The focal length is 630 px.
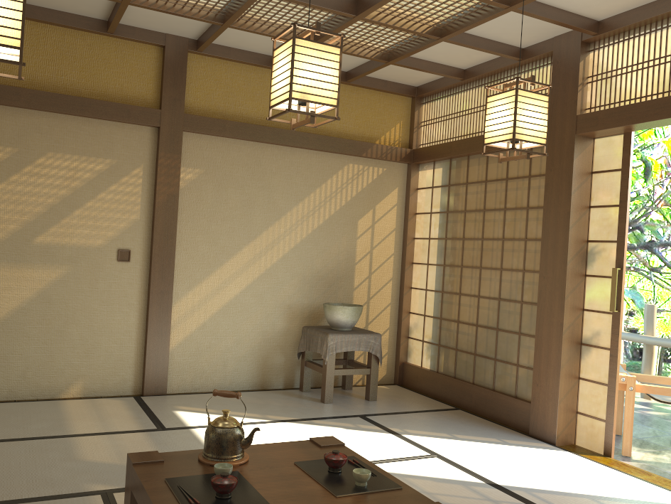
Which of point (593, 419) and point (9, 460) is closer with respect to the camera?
point (9, 460)

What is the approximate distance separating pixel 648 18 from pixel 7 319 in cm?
498

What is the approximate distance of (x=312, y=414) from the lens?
493 cm

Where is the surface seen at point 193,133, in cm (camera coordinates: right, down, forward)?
(-122, -102, 538)

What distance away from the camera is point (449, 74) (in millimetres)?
5610

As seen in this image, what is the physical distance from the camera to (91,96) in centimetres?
499

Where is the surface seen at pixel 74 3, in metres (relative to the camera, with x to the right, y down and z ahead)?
(-1.93, -1.84, 4.63)

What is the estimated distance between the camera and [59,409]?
15.0ft

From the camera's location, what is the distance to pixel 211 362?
550 cm

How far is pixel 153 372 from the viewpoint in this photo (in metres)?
5.19

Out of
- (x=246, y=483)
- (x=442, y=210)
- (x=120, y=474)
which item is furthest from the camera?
(x=442, y=210)

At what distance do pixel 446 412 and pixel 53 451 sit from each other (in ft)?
9.97

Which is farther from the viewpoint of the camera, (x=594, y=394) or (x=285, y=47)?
(x=594, y=394)

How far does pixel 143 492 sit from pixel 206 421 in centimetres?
220

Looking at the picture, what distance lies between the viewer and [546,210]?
472 cm

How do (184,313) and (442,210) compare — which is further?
(442,210)

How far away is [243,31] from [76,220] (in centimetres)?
201

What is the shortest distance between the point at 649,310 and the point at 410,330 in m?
2.79

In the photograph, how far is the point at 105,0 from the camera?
4.54m

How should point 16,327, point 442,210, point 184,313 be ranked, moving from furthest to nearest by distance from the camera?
1. point 442,210
2. point 184,313
3. point 16,327

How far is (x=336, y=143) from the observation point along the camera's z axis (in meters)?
5.94

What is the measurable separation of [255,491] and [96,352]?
10.3ft

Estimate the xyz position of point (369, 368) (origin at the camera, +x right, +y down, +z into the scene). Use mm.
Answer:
(298, 1018, 5504)
